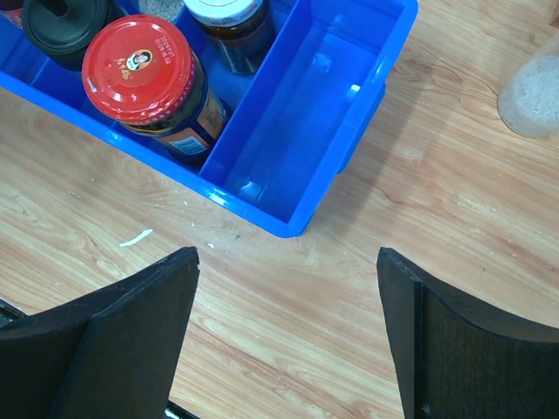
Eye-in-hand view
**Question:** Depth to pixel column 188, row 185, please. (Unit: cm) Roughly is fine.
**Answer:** I'd say 27cm.

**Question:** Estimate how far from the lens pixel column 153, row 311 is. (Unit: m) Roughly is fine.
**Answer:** Depth: 0.11m.

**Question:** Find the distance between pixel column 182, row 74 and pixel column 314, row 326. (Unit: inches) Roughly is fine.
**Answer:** Looks like 9in.

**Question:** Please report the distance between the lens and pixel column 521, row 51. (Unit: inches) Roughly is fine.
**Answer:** Somewhere near 13in.

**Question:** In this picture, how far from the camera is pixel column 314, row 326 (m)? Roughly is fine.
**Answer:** It's roughly 0.33m from the lens.

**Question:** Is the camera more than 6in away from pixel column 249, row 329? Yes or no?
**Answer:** yes

